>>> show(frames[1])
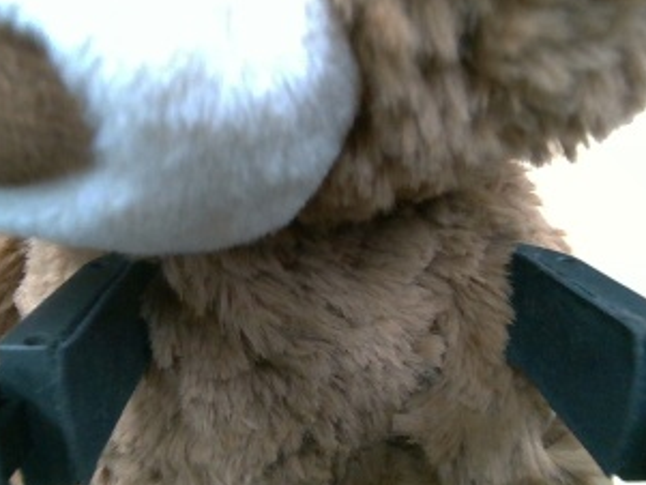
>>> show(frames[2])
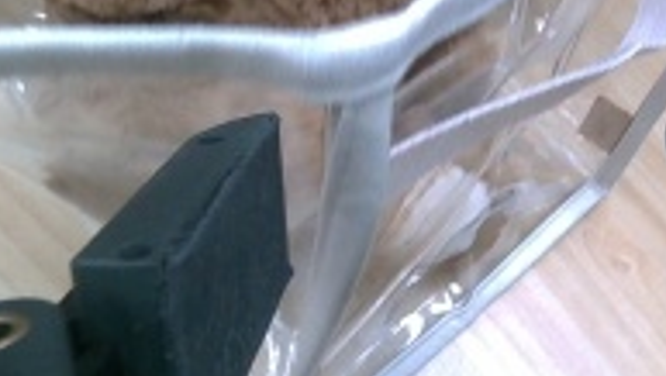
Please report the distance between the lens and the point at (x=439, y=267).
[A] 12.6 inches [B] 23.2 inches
A
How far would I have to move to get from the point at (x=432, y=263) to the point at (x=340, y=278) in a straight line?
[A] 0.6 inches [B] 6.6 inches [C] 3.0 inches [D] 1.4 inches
B
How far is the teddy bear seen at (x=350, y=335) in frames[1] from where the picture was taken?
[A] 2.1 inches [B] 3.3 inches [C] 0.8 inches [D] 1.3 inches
B
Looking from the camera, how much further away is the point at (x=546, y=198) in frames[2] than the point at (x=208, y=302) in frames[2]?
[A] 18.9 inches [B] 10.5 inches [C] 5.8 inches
B
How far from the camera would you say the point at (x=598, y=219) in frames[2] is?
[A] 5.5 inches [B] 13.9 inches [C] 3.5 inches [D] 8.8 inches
B
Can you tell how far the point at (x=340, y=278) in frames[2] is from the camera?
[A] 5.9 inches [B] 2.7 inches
A
